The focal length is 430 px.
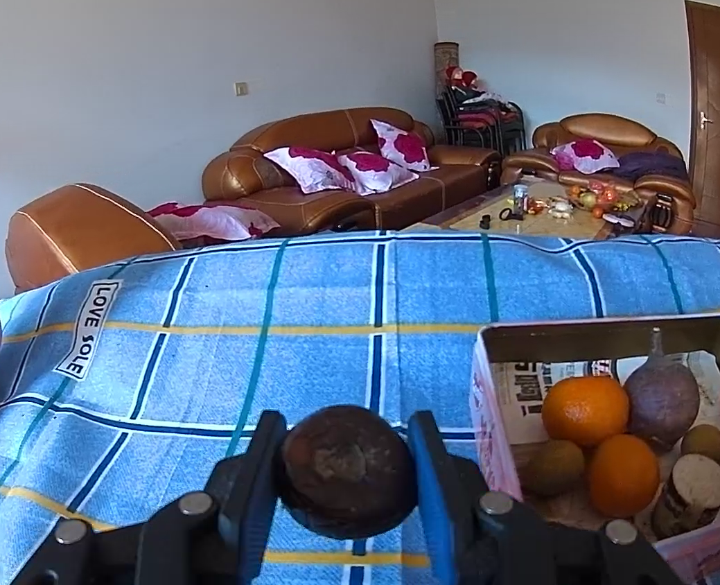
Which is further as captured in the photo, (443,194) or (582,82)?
(582,82)

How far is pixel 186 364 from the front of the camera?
0.896ft

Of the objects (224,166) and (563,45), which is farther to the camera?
(563,45)

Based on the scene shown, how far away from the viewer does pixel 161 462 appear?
0.689 ft

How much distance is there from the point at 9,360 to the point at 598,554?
0.443 meters

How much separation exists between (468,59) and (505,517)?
4.622 m

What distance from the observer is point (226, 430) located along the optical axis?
233mm

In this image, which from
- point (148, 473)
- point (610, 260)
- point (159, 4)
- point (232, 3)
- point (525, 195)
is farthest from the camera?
point (232, 3)

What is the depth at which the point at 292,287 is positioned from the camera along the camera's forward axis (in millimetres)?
302

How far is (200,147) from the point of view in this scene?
231.2 cm

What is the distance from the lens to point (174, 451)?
21.8 centimetres

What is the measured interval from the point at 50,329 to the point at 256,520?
0.339 meters

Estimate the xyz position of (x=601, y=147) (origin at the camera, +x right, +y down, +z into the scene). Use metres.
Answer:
(1.910, -1.170, 2.837)

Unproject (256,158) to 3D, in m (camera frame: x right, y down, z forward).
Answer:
(-0.577, -0.763, 2.270)

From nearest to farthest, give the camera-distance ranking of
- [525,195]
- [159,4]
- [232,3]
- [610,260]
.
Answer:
[610,260]
[525,195]
[159,4]
[232,3]

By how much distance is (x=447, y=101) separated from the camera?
143.24 inches

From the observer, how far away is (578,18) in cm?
299.7

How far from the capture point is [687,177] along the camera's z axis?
246.3cm

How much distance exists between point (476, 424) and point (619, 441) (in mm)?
77

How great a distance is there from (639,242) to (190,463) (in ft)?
1.231

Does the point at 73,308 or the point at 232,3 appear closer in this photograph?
the point at 73,308

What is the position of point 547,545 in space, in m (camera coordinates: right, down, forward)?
(0.036, 0.047, 0.064)

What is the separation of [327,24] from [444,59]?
5.297ft
